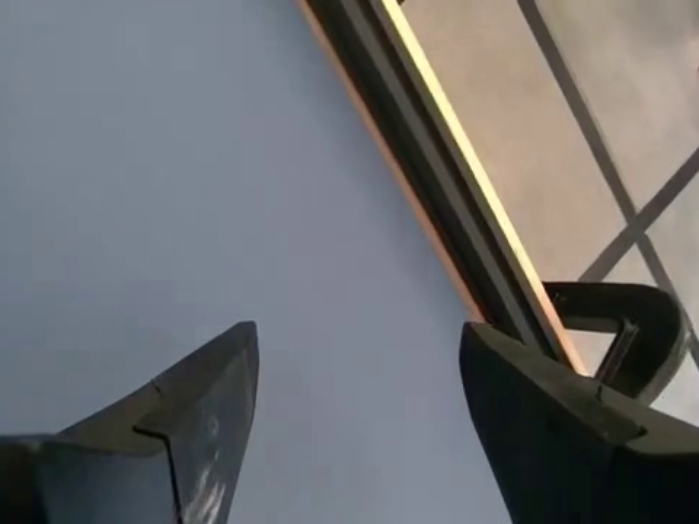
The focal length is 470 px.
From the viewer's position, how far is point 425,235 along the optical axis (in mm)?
227

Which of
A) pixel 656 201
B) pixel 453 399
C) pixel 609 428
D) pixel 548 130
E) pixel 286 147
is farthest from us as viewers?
pixel 656 201

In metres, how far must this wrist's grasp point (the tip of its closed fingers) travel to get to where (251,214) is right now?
0.097

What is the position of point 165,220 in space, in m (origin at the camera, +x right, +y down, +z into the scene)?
(-0.069, -0.016, 0.171)

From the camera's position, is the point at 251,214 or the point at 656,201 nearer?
the point at 251,214

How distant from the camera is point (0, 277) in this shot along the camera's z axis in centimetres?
14.5

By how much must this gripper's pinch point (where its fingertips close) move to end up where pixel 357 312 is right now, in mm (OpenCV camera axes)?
(0, 3, 99)

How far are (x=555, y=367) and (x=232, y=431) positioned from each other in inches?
2.26

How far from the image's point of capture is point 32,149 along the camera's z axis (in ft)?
0.496

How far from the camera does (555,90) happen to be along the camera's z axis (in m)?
1.566

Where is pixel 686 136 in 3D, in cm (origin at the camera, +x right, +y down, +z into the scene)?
(131.5, -49.3, 191.2)

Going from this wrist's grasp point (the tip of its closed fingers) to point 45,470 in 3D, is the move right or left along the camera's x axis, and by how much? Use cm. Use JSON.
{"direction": "left", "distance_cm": 2.6}

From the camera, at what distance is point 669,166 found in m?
1.841

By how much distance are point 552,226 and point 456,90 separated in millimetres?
522

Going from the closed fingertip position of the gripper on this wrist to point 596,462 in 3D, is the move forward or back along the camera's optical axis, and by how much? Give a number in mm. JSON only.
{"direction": "back", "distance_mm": 46}

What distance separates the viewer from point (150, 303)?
167mm

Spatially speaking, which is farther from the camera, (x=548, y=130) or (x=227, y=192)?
(x=548, y=130)

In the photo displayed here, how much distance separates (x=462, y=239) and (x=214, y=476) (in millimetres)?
183

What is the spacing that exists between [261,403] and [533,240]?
1415 mm

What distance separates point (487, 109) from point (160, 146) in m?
1.390

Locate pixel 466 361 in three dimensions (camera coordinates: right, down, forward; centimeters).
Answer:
(2.5, 2.1, 10.2)

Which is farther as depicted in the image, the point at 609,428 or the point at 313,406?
the point at 313,406

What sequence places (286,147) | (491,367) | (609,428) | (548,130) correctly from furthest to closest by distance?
(548,130), (286,147), (491,367), (609,428)

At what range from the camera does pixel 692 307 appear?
72.71 inches

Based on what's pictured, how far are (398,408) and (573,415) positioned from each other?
15.5 centimetres

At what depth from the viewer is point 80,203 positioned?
0.517 ft

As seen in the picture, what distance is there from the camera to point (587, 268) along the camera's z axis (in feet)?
5.161
